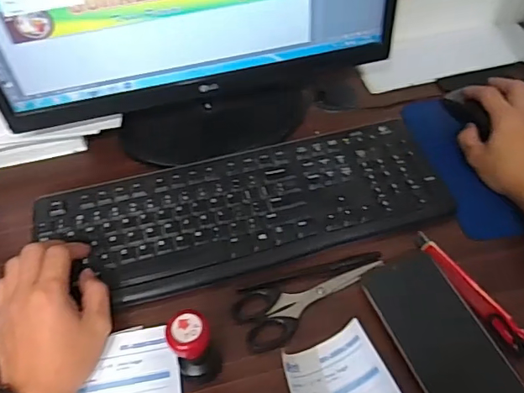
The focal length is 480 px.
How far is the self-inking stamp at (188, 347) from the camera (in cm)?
39.8
